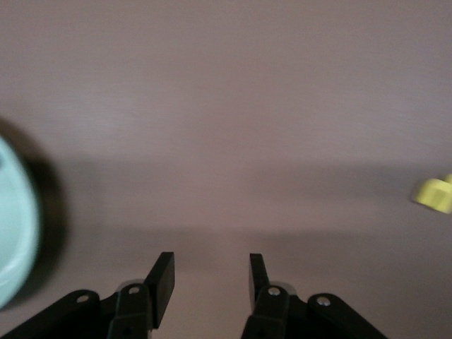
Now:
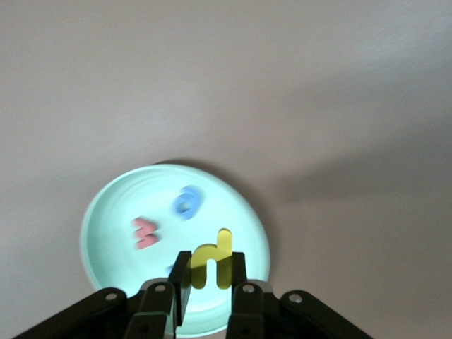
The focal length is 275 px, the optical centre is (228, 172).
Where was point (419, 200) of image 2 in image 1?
[217, 234]
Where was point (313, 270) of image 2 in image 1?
[96, 282]
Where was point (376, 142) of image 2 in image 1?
[187, 160]
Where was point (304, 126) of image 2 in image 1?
[121, 121]
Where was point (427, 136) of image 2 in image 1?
[237, 170]
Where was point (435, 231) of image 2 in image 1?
[226, 272]
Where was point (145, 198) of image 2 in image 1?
out of view
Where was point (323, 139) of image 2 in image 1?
[137, 141]
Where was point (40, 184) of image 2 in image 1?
out of view
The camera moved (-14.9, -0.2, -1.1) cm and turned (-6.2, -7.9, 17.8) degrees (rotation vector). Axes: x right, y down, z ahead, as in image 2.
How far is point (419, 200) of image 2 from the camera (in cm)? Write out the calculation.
Match in image 1: (217, 234)
Lens distortion: small
With the camera's turn undone = (217, 234) rotated by (6.2, 7.9, -17.8) degrees = (269, 199)
Parallax in x = 269 - 419 = -150 px
Pixels from centre = 269 - 228 = 41 px
Depth = (focal length × move right - pixels from centre × move ahead) / parallax = (275 × (-14.9) - 41 × (-1.1)) / (-150) = (-4097.5 - (-45.1)) / (-150) = -4052.4 / (-150) = 27.0 cm
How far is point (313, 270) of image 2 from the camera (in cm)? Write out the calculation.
Match in image 1: (96, 282)
Lens distortion: small
With the camera's turn undone = (96, 282) rotated by (6.2, 7.9, -17.8) degrees = (175, 271)
Parallax in x = 175 - 313 = -138 px
Pixels from centre = 175 - 228 = -53 px
Depth = (focal length × move right - pixels from centre × move ahead) / parallax = (275 × (-14.9) - (-53) × (-1.1)) / (-138) = (-4097.5 - 58.3) / (-138) = -4155.8 / (-138) = 30.1 cm
